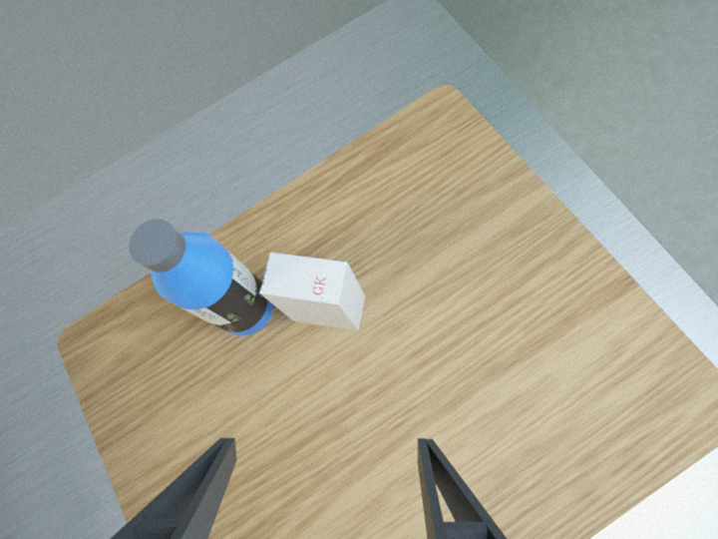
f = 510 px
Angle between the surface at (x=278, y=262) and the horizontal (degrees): 0
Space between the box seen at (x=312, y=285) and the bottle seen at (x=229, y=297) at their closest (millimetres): 21
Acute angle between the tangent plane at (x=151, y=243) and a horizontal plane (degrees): 0
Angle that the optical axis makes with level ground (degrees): 69
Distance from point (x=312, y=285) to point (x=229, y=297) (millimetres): 62
